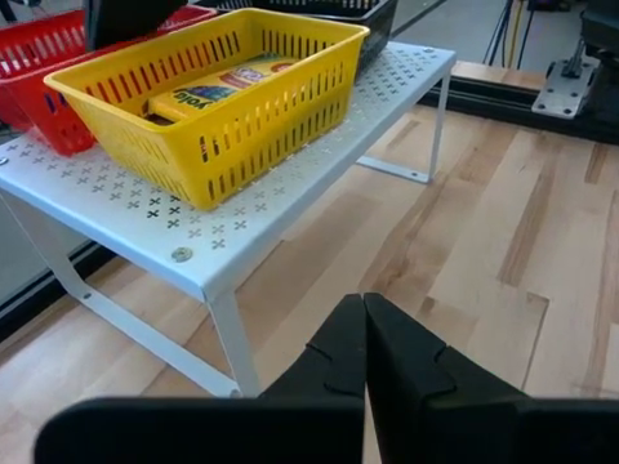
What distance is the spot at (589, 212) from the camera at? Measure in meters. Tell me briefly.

The range from the camera to the spot at (589, 212) is 0.398m.

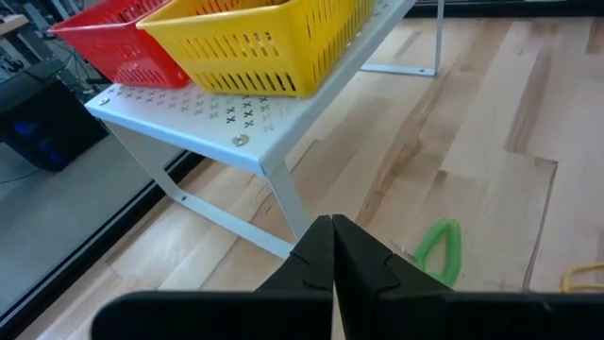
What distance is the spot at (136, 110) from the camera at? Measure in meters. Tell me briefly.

The range from the camera to the spot at (136, 110) is 0.233m.

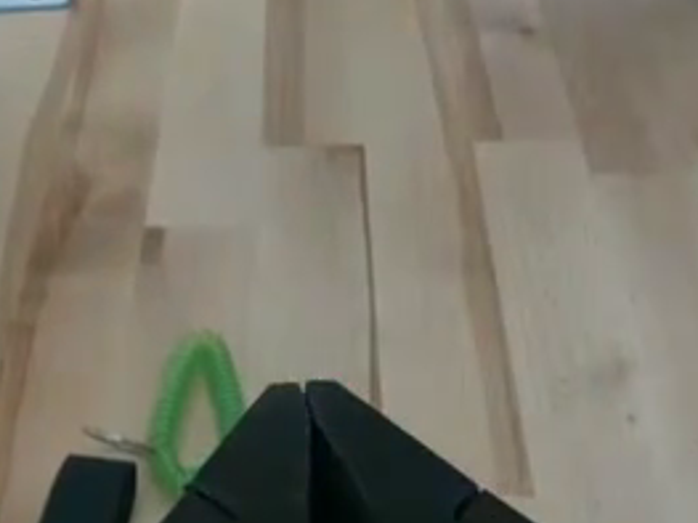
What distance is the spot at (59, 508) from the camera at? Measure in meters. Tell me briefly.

The range from the camera to the spot at (59, 508) is 0.234m.

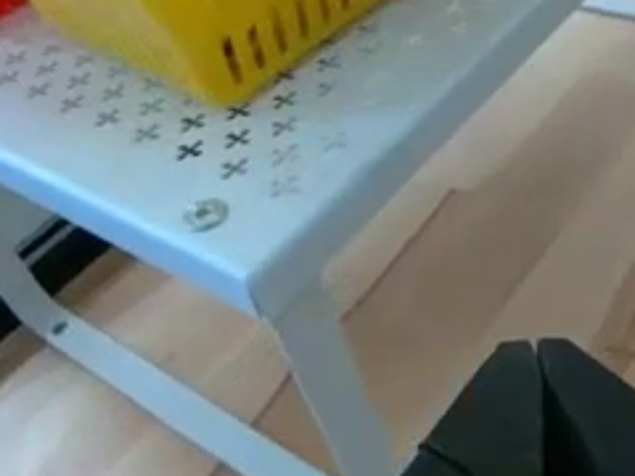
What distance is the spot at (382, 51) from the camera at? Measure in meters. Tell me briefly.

The range from the camera to the spot at (382, 51) is 0.210m.

